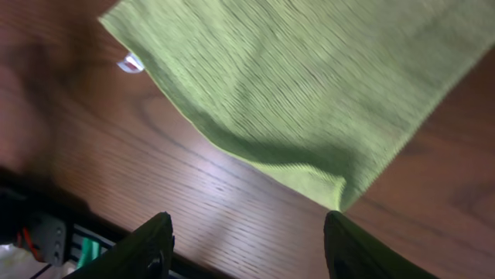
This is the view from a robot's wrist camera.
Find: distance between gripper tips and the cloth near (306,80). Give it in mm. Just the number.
173
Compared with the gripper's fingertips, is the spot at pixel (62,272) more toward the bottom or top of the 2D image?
bottom
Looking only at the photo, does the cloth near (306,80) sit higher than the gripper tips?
yes
